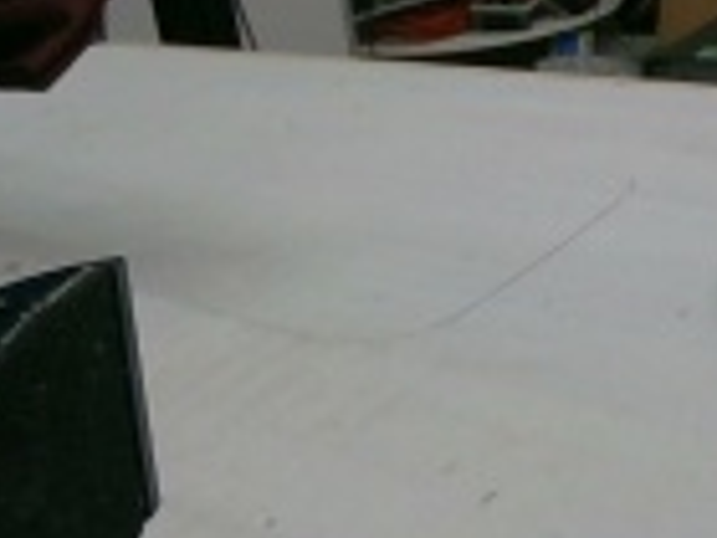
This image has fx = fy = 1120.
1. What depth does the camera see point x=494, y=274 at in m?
0.326
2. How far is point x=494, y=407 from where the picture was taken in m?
0.259
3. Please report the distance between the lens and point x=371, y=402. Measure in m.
0.272
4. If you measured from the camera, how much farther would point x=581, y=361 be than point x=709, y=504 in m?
0.060
